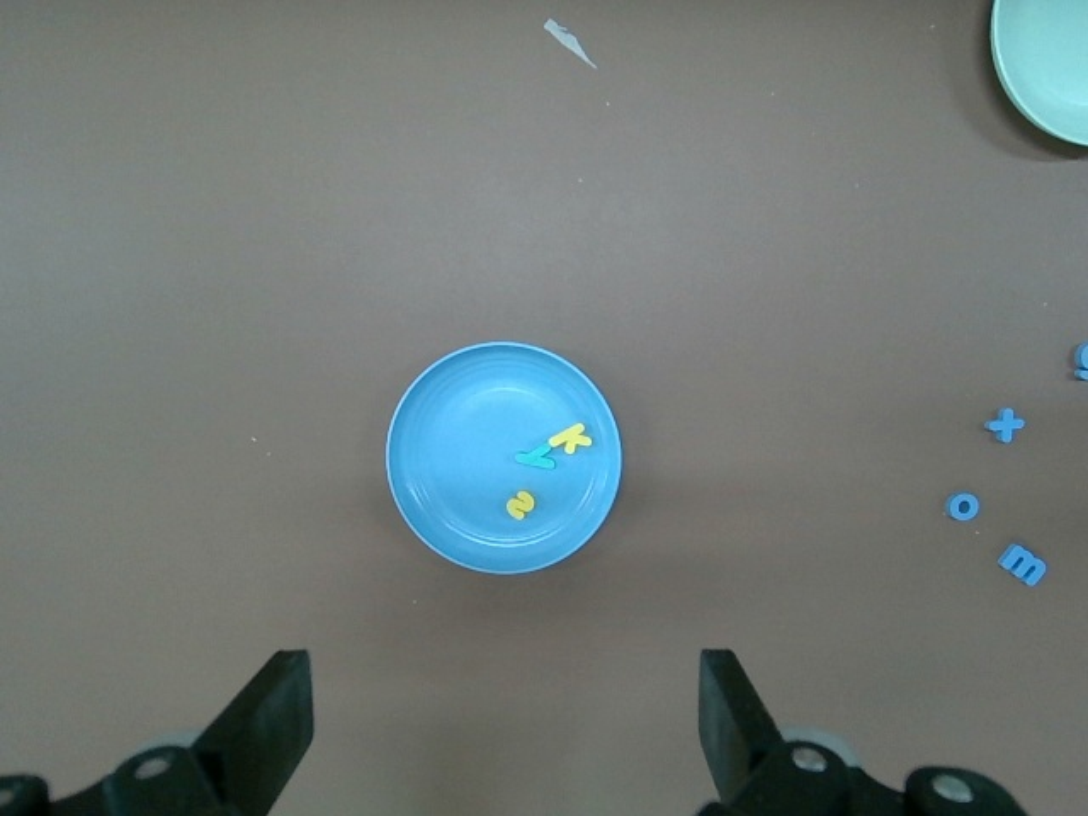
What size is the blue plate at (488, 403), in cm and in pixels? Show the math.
True span ≈ 19.6 cm
Edges: (420, 374), (585, 539)
Apparent span = √((585 - 420)² + (539 - 374)²) = 233 px
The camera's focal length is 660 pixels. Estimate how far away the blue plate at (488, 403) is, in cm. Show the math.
Distance = focal length × true span / apparent span = 660 × 19.6 / 233 = 55.5 cm
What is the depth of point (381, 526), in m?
0.586
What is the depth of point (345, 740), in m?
0.609
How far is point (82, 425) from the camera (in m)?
0.578
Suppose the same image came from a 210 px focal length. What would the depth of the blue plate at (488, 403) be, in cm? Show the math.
Distance = focal length × true span / apparent span = 210 × 19.6 / 233 = 17.7 cm
